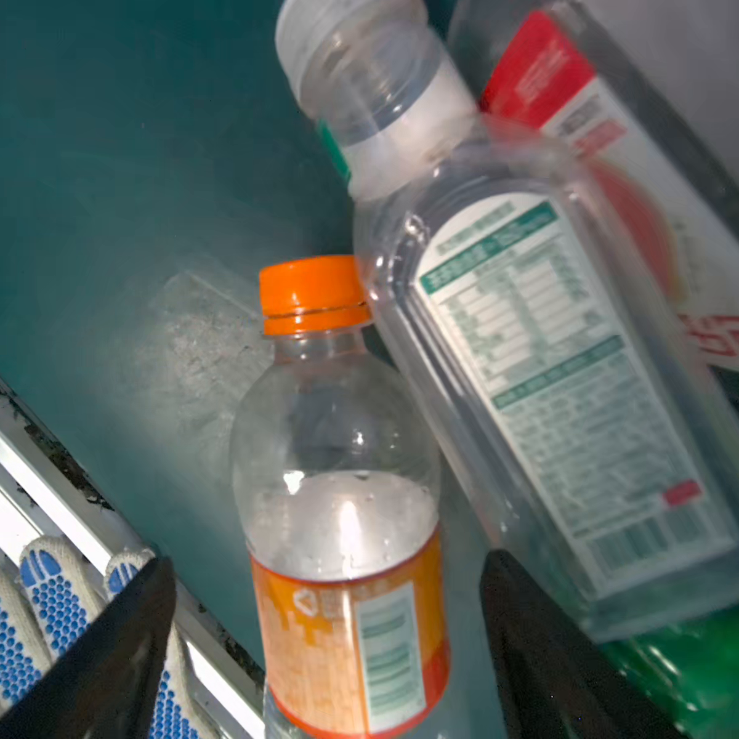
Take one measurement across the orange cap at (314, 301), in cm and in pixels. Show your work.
True size: about 1.8 cm
Edge pixels: (309, 258), (318, 330)
Size in the image = sqrt((318 - 309)^2 + (330 - 258)^2) = 73 px
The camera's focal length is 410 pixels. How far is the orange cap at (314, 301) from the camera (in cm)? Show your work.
Depth = focal length * true size / size in the image = 410 * 1.8 / 73 = 10.1 cm
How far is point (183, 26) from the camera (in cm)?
14.9
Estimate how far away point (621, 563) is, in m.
0.082
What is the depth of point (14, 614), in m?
0.178
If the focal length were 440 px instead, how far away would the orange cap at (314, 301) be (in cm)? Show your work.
Depth = focal length * true size / size in the image = 440 * 1.8 / 73 = 10.8 cm
